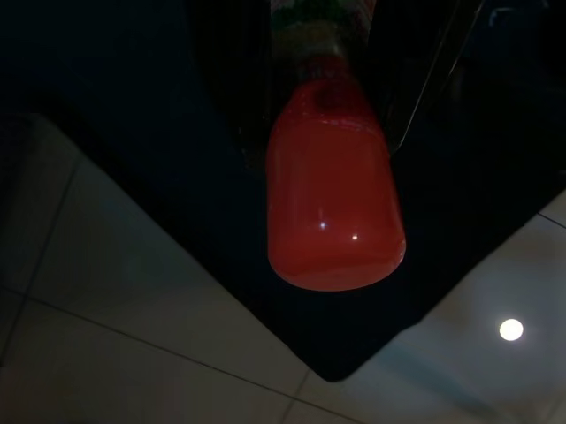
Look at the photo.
> I need to know which of the surface at <99, 263> and the surface at <291, 100> is farther from the camera.
surface at <99, 263>
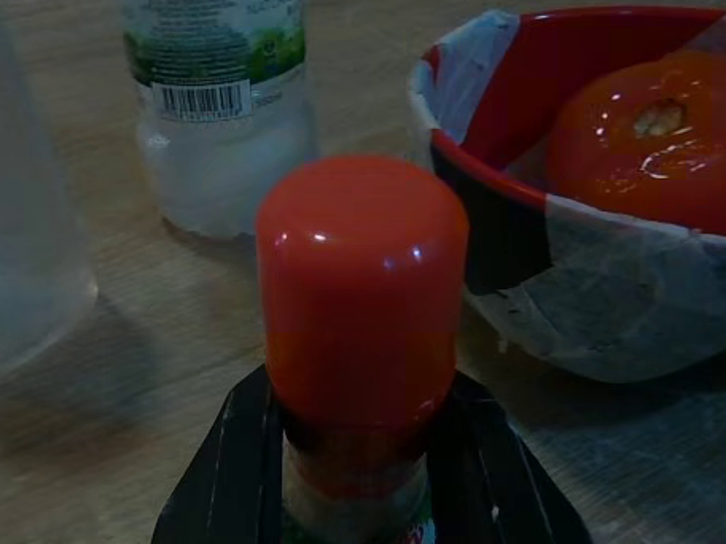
> I need to know which of the surface at <720, 105> and the surface at <486, 485> is farther from the camera.
surface at <720, 105>
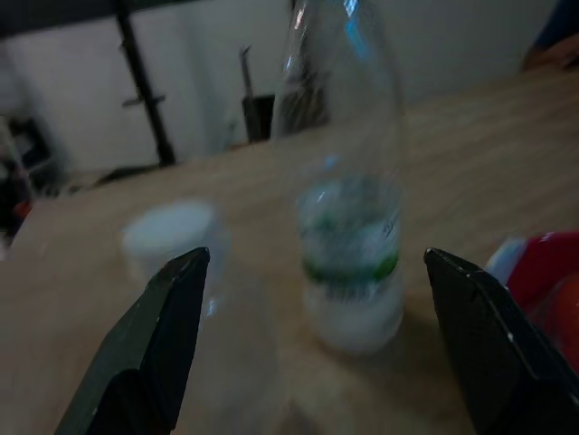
> I need to know which of the surface at <557, 371> and the surface at <550, 311> is farther from the camera.
surface at <550, 311>
